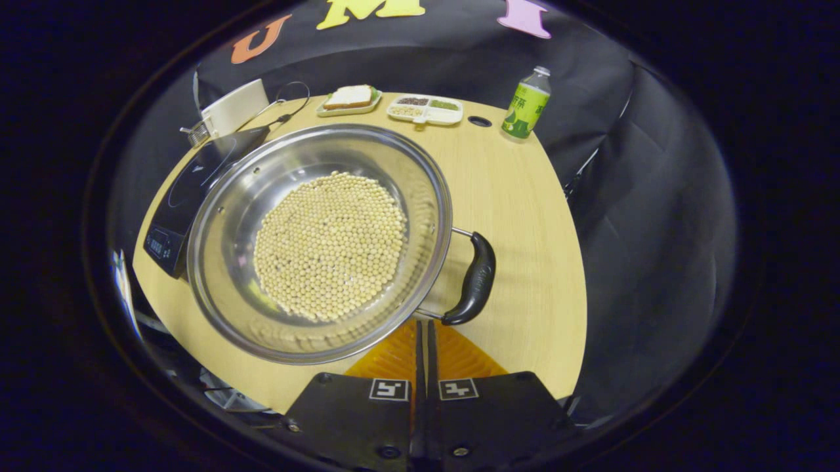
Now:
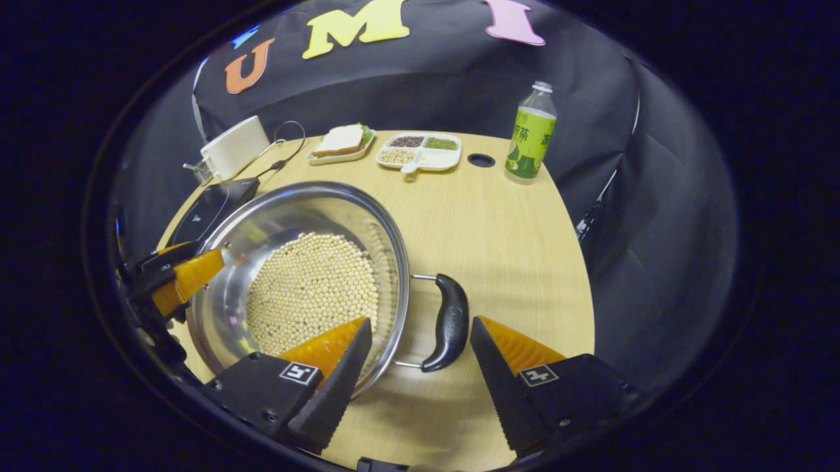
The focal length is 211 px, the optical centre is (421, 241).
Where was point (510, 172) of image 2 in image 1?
[505, 132]
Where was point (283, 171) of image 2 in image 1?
[290, 123]
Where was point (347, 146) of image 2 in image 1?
[358, 101]
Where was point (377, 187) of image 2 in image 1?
hidden
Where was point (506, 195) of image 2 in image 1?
[503, 149]
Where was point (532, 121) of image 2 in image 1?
[530, 94]
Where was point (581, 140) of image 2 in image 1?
[568, 119]
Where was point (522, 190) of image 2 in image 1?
[516, 147]
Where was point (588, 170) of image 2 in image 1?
[572, 145]
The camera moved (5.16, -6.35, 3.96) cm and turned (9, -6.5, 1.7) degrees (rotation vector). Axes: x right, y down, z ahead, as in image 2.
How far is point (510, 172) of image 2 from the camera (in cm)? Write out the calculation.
Match in image 1: (505, 132)
Lens distortion: too large to triangulate
Depth by eye ≈ 32.3 cm
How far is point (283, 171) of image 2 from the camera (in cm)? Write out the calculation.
Match in image 1: (290, 123)
Lens distortion: too large to triangulate
Depth by eye ≈ 41.1 cm
